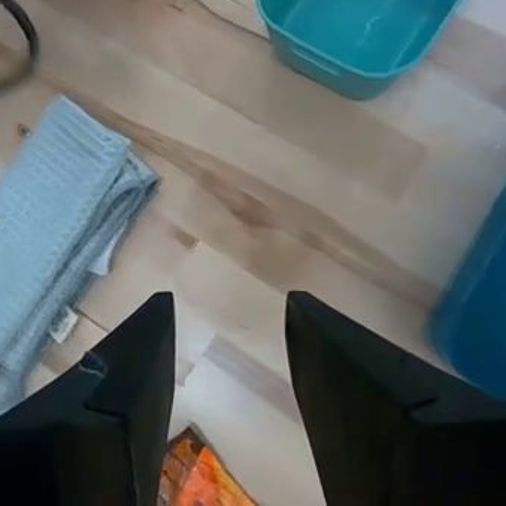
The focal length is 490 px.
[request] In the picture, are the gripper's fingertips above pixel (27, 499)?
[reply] Yes
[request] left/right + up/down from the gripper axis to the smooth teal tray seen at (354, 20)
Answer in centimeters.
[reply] Right 9.7 centimeters / up 7.7 centimeters
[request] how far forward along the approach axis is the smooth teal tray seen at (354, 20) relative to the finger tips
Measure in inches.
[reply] 10.4 inches
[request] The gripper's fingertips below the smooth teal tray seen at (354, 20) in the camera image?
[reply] Yes
